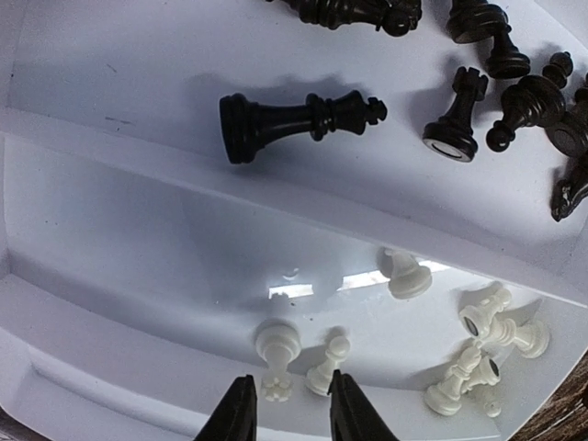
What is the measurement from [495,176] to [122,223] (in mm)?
135

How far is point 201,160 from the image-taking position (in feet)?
0.291

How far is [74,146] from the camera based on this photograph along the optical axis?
0.068 m

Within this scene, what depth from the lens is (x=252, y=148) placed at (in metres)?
0.080

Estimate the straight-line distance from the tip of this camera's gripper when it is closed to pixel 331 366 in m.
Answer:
0.029

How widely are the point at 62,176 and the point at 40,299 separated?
6.0 cm

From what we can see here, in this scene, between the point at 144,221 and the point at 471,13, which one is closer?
the point at 471,13

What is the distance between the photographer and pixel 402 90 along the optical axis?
0.285ft

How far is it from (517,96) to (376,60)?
48mm

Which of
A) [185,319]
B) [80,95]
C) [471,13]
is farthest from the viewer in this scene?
[185,319]

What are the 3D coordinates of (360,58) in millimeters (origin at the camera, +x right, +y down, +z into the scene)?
(22, -49, 84)

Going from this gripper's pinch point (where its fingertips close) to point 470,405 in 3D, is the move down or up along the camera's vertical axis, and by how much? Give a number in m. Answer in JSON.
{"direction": "down", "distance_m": 0.041}

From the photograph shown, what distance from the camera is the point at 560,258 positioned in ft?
0.354

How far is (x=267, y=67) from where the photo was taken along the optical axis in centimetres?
8.5

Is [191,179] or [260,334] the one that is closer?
[191,179]

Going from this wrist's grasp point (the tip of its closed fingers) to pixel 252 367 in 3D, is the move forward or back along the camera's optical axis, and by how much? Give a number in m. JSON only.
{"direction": "forward", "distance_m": 0.032}

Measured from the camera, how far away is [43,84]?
0.277 feet

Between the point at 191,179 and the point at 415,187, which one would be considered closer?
the point at 191,179

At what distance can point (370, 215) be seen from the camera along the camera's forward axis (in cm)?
9.0

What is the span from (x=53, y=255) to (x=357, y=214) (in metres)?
0.122

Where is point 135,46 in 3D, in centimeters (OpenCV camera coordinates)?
(-4.8, -5.6, 8.2)

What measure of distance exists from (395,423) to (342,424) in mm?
63

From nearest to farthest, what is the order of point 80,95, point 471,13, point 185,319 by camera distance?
point 471,13 → point 80,95 → point 185,319

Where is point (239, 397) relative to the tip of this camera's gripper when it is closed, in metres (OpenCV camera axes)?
(-0.015, -0.006, -0.015)

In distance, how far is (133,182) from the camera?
3.84 inches

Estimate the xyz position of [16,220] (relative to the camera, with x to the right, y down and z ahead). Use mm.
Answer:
(-118, 0, 103)

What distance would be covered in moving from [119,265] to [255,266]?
0.053 metres
